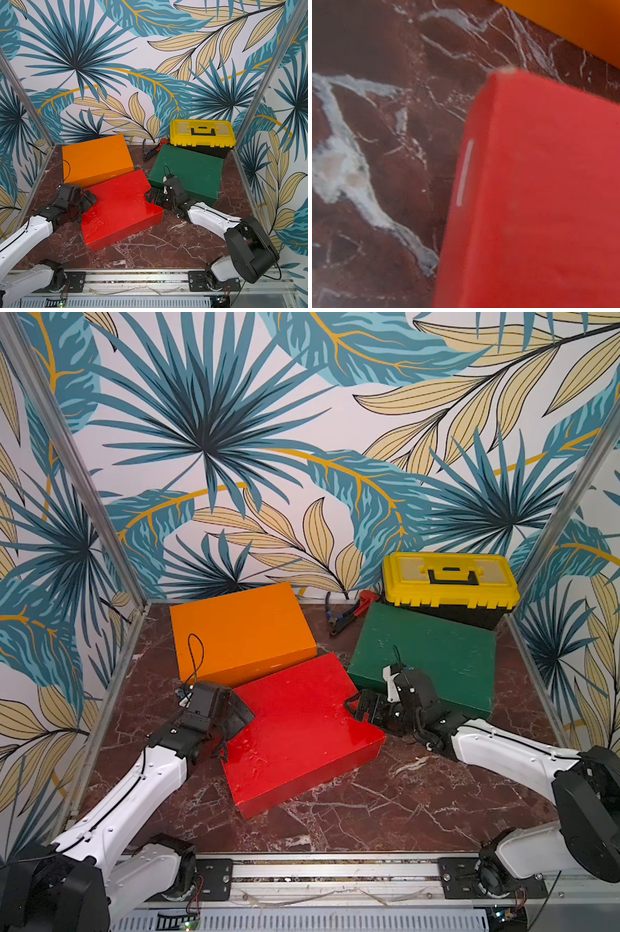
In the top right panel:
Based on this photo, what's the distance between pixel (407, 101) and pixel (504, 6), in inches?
Close to 2.5 inches.
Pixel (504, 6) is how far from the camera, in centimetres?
Somewhere near 18.8 centimetres.
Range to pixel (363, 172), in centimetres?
About 17.6 centimetres from the camera.
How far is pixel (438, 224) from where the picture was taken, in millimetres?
Roughly 177 millimetres from the viewpoint.
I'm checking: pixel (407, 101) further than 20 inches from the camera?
no
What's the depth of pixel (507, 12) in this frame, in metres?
The depth is 0.188 metres.
